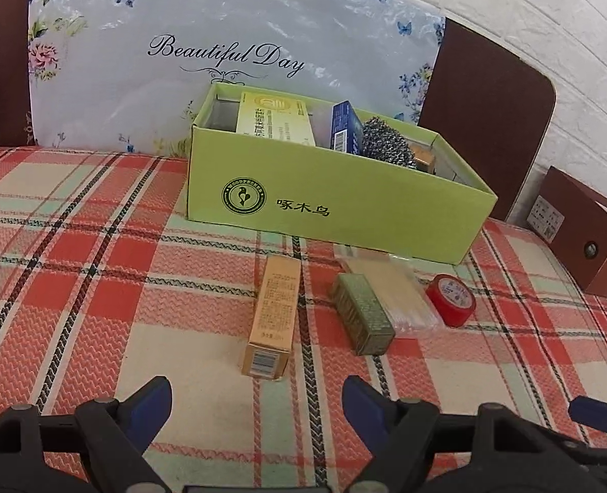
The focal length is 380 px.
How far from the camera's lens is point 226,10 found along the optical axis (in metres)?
0.350

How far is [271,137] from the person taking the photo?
281mm

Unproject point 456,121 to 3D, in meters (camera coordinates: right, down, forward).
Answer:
(0.204, -0.167, 0.454)

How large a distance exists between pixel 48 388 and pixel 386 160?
30.2 cm

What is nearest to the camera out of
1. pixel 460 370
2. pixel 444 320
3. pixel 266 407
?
pixel 266 407

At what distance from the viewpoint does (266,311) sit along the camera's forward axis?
215 millimetres

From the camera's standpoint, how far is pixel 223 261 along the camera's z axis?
0.942 ft

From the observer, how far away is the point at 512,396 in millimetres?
253

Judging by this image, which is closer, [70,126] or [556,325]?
[556,325]

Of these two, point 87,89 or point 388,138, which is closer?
point 388,138

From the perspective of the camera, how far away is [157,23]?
344 mm

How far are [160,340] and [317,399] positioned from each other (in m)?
0.101

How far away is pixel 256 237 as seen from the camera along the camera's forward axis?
32.3 centimetres

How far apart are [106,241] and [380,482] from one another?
27.5cm

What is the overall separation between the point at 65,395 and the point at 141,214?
0.181 metres

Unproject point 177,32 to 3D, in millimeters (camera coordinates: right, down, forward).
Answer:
(-129, -241, 355)

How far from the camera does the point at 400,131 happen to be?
17.49 inches

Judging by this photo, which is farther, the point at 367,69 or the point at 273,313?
the point at 367,69

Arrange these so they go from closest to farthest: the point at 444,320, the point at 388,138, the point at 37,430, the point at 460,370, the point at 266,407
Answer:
1. the point at 37,430
2. the point at 266,407
3. the point at 460,370
4. the point at 444,320
5. the point at 388,138

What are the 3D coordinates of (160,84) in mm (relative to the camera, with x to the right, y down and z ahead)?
(-157, -191, 386)

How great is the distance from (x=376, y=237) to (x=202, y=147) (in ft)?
0.572

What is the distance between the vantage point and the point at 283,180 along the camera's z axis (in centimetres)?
30.4

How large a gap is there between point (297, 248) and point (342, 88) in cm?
21.7
